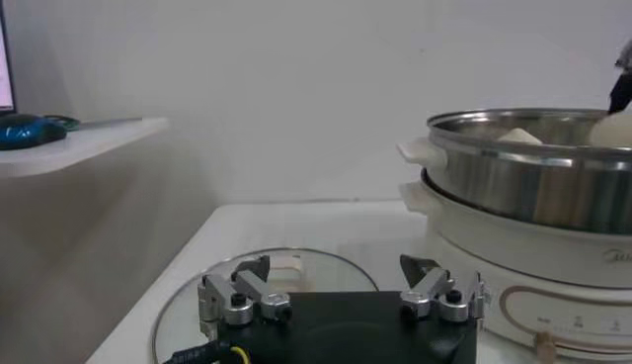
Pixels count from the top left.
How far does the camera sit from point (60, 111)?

69.8cm.

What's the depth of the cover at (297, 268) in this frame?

Roughly 39.4cm.

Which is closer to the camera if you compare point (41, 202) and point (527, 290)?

That would be point (527, 290).

